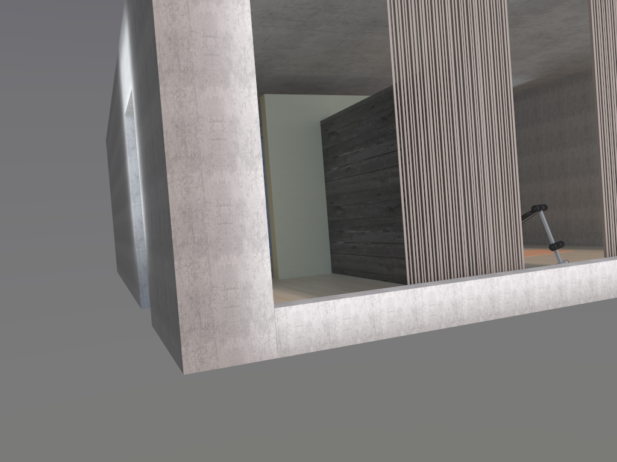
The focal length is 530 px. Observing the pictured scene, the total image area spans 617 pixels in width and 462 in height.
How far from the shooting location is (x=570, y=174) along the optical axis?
8813mm

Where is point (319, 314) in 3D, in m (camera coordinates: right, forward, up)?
(0.07, 3.41, -0.53)

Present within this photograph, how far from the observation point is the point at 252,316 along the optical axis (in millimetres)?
3236

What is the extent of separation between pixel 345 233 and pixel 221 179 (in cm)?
401

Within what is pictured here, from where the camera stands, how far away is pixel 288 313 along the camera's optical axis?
3332 millimetres

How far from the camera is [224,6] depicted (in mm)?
3184

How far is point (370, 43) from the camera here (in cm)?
618

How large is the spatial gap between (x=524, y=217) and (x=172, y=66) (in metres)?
4.65

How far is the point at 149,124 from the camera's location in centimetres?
368

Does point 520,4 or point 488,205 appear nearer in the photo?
point 488,205

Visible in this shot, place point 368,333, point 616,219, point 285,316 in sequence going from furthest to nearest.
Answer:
point 616,219
point 368,333
point 285,316

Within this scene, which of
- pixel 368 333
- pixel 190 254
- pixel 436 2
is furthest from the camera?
pixel 436 2

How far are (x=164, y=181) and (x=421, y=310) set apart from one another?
6.29ft

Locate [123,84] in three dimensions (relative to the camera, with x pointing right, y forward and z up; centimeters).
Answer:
(-191, 552, 151)

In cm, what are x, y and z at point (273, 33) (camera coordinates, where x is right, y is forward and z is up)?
(-37, 563, 208)

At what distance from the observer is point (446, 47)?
13.2 ft

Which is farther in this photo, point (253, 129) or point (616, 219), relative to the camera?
point (616, 219)

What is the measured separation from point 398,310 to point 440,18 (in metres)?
2.21

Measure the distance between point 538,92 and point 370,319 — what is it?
292 inches

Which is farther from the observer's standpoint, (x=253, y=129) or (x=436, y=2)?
(x=436, y=2)

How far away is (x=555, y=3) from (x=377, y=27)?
70.2 inches

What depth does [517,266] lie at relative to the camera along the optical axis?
4281 millimetres

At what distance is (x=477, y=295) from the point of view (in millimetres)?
3874
